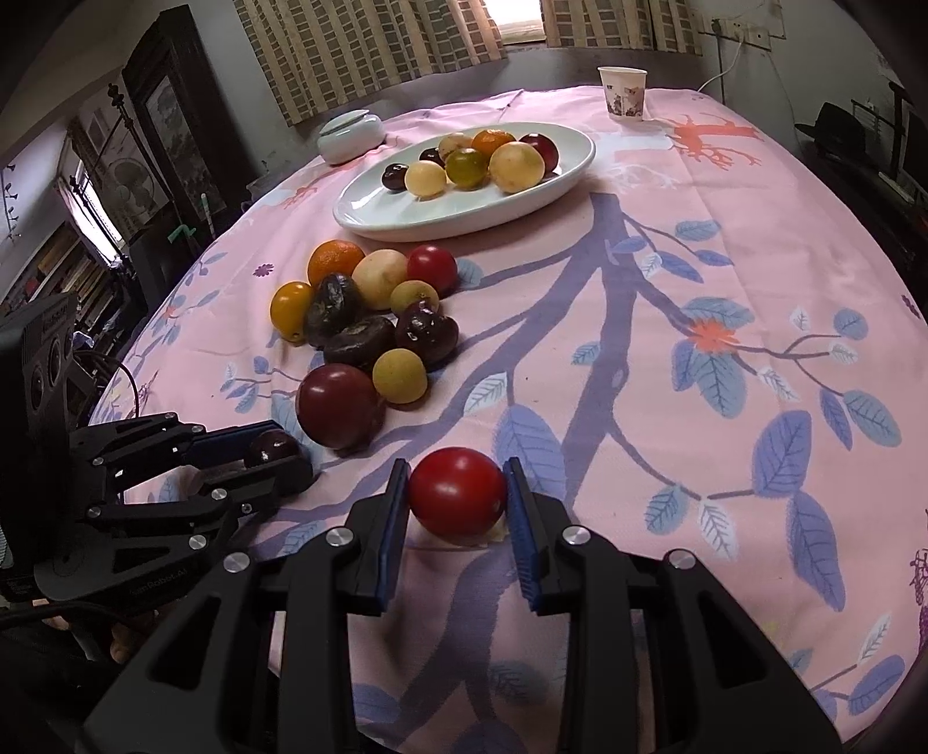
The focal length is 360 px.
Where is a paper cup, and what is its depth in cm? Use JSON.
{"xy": [622, 93], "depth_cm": 33.5}
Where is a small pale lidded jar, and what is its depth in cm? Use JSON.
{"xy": [351, 137], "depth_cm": 53.4}
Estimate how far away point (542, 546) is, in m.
0.073
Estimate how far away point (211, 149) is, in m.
1.115
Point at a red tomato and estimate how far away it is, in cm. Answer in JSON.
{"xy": [457, 492], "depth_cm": 10.0}
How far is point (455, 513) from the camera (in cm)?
9.8
